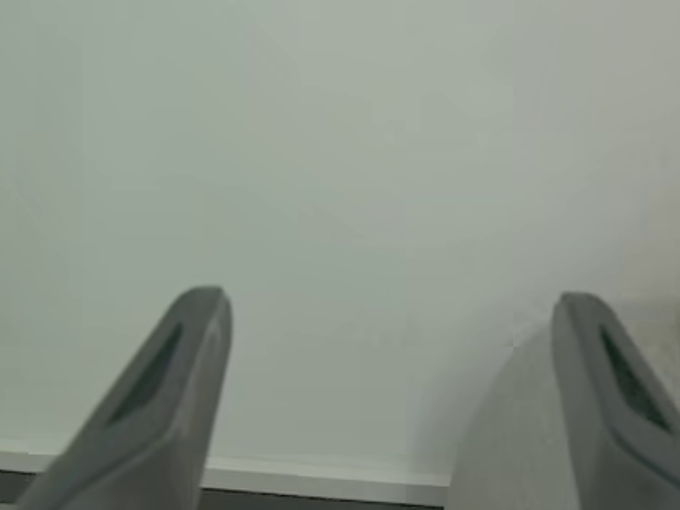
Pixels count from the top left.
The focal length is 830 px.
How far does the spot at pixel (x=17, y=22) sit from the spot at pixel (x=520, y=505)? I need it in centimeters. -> Looks like 45.1 cm.
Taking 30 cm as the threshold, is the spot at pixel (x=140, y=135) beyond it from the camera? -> Yes
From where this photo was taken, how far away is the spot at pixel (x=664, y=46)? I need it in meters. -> That's 0.531 m.
